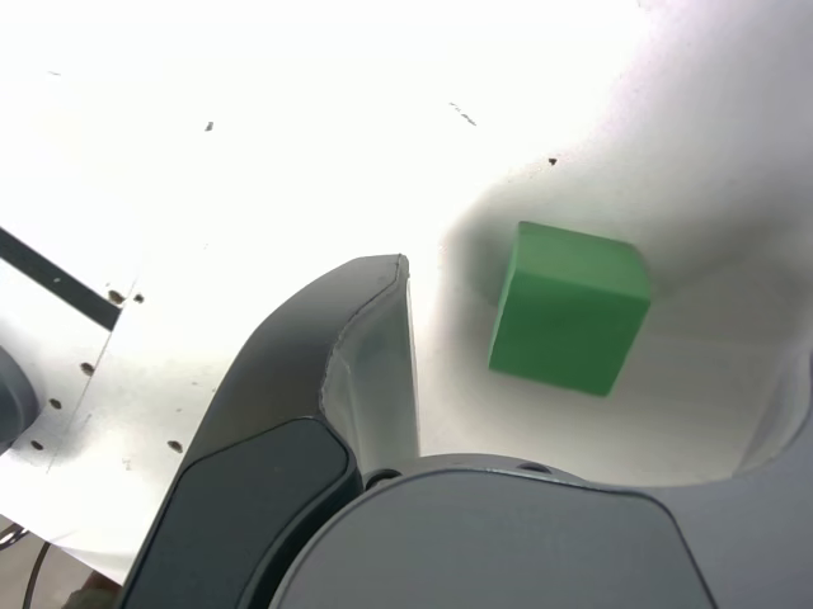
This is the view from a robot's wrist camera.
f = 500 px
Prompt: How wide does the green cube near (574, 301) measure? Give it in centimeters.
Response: 4.0 centimeters

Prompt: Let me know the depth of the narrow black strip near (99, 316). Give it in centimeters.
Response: 25.6 centimeters

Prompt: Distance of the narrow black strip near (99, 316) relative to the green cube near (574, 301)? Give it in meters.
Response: 0.235 meters

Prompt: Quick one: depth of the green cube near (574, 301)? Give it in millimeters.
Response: 144 millimeters

